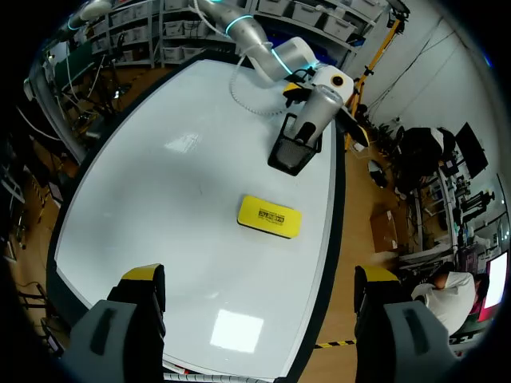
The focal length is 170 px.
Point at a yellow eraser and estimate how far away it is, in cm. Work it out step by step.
Pixel: (263, 215)
Opposite edges: (241, 208), (299, 226)
Size in pixels = √((299 − 241)² + (226 − 208)²) = 61 px
Physical size ≈ 10.8 cm
Distance from the camera = focal length × physical size / size in pixels = 170 × 10.8 / 61 = 30.1 cm
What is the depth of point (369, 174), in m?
1.61
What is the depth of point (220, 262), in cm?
26.1
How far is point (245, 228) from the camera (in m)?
0.29
